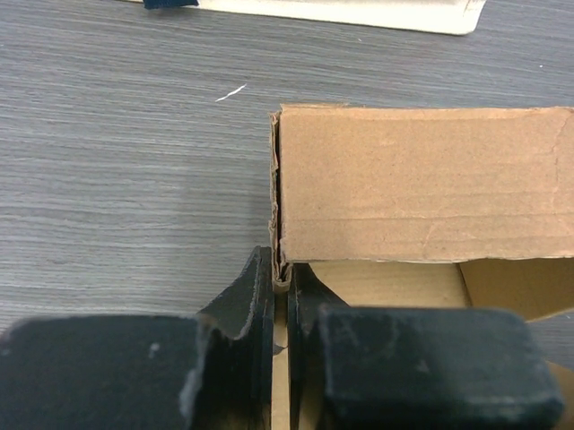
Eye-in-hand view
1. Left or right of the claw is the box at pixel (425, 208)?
Right
